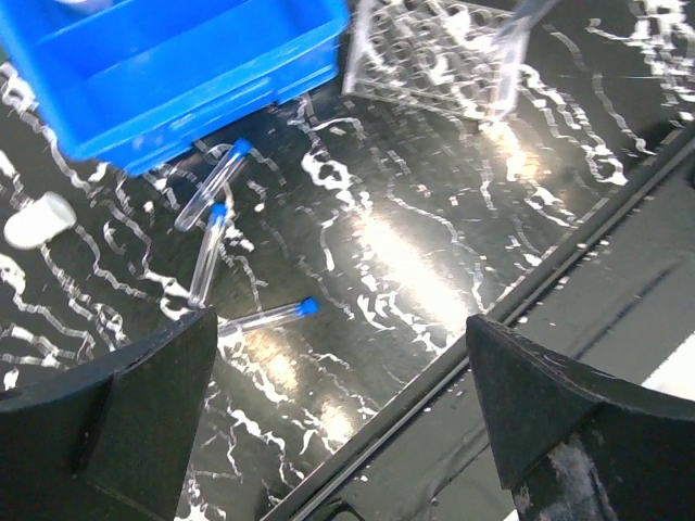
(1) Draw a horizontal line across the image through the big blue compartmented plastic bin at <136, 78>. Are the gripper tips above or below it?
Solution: Below
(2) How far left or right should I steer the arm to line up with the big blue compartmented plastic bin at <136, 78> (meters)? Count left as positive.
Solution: 0.171
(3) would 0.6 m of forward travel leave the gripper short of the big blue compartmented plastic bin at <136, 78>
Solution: No
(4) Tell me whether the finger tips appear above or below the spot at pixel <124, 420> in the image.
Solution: Above
